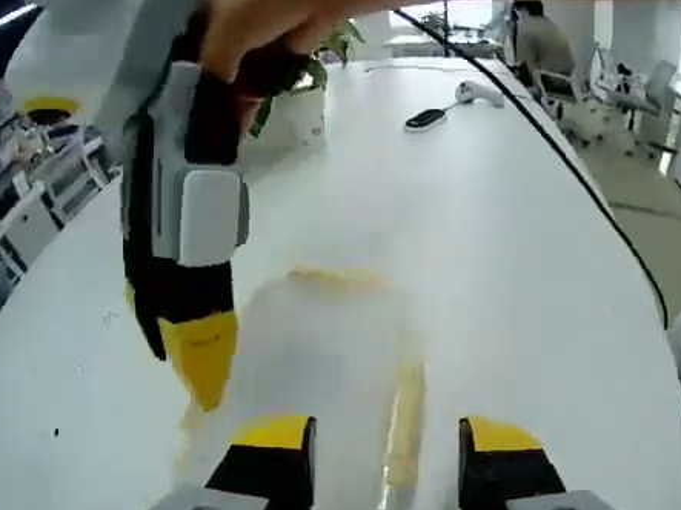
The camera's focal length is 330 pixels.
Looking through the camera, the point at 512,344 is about 21.9 centimetres away.
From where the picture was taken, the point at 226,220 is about 10.1 centimetres away.
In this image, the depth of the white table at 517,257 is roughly 28.7 centimetres.
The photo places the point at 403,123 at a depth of 62.3 centimetres.
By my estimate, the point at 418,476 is 16.6 centimetres from the camera.
